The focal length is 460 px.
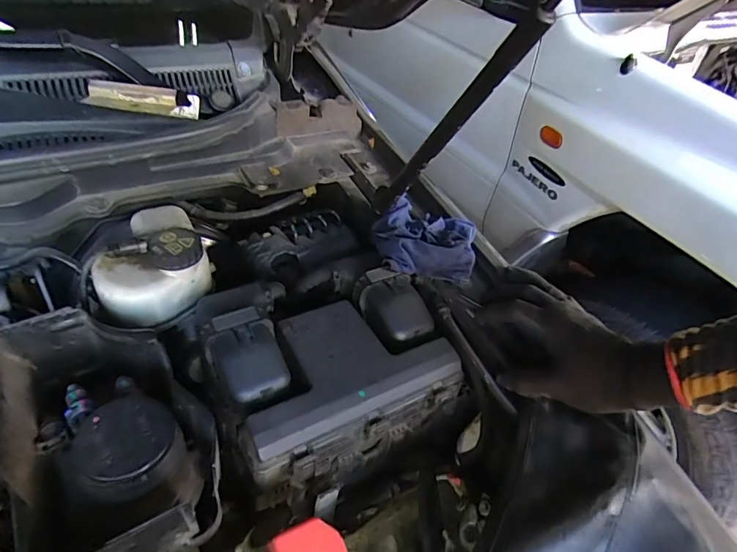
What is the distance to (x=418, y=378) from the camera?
1.465ft

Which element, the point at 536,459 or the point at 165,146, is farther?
the point at 165,146

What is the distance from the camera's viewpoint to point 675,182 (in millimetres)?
1031

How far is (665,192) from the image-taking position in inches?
41.10

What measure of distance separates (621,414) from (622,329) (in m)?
0.834

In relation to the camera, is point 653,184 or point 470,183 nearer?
point 653,184

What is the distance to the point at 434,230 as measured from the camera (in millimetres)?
547

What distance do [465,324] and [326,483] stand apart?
0.212m

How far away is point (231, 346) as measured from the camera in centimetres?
41.1

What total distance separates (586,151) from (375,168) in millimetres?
698

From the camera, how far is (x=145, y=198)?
0.526m

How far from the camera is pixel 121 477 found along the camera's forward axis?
0.324m

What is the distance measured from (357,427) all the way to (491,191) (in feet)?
3.989

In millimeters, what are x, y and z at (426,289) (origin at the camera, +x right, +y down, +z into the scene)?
(67, 16, 530)

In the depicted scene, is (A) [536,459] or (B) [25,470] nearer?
(B) [25,470]

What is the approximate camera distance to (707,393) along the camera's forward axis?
1.145 feet

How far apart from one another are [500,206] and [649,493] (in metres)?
1.127

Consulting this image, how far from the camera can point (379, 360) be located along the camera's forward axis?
1.453ft

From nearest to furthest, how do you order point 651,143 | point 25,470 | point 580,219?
point 25,470 → point 651,143 → point 580,219

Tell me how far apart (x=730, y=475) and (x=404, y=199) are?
1097mm

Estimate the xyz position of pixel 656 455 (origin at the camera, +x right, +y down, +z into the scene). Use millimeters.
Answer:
(241, 151, 388)

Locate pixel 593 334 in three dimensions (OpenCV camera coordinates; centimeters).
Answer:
(20.5, 5.3, 42.1)

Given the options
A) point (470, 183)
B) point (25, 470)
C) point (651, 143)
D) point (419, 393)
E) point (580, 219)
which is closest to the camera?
point (25, 470)
